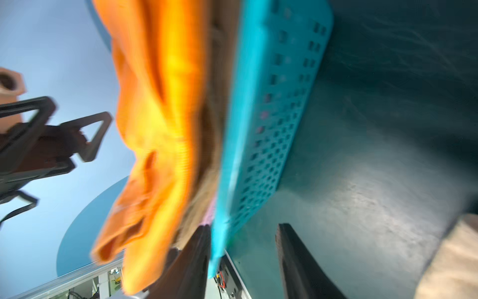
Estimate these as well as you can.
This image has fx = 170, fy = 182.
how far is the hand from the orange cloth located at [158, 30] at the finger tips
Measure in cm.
10.6
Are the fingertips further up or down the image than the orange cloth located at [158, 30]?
down
